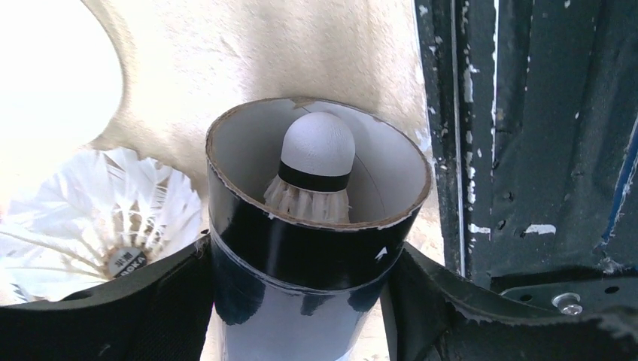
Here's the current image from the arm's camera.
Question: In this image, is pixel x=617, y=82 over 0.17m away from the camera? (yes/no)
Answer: no

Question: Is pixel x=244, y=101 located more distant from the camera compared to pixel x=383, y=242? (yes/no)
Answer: yes

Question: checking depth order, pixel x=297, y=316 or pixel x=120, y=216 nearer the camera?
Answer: pixel x=297, y=316

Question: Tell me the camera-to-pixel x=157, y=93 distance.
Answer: 0.125m

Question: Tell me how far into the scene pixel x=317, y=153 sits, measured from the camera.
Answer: 0.102m

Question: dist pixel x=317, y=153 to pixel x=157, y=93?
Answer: 0.072m

